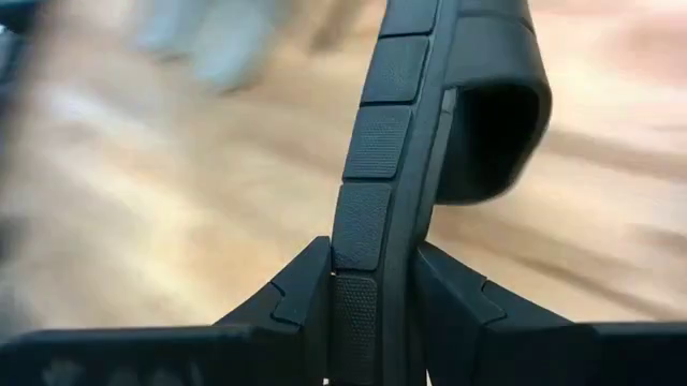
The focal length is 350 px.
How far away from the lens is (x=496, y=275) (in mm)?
245

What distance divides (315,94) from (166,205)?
200mm

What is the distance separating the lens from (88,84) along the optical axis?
0.454 meters

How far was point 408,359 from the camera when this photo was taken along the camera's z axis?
0.291ft

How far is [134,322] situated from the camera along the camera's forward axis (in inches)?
14.51

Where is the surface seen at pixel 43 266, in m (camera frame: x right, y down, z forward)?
(-0.383, 0.093, 0.441)

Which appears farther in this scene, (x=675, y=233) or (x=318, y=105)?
(x=318, y=105)

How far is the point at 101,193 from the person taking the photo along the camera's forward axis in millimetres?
417

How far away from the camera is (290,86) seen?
33.2 centimetres

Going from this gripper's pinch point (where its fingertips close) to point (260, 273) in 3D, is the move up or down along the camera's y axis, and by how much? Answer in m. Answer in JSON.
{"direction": "down", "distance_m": 0.054}

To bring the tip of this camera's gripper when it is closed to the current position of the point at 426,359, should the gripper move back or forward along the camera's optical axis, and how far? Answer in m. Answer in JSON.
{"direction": "back", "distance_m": 0.022}

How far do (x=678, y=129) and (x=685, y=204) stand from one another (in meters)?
0.047

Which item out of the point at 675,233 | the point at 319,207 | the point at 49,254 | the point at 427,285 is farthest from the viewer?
the point at 49,254

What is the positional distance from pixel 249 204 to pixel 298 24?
0.594ft

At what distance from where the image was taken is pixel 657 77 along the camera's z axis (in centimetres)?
22.4

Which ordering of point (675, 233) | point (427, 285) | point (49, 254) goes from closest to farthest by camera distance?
point (427, 285) → point (675, 233) → point (49, 254)

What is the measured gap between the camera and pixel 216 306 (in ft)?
1.089

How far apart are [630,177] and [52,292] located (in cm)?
59.9

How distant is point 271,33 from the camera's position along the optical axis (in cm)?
33.9

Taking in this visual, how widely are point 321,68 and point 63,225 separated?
0.385 metres

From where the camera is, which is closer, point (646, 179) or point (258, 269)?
point (646, 179)

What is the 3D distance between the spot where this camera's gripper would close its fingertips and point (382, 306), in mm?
25

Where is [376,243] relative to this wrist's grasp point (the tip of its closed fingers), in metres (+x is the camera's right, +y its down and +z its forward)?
(-0.002, -0.006, -0.020)

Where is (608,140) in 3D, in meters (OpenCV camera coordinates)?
(0.177, -0.035, 0.230)

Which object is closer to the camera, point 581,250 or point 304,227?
point 581,250

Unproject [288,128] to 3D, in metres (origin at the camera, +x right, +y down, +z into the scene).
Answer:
(-0.051, -0.062, 0.327)
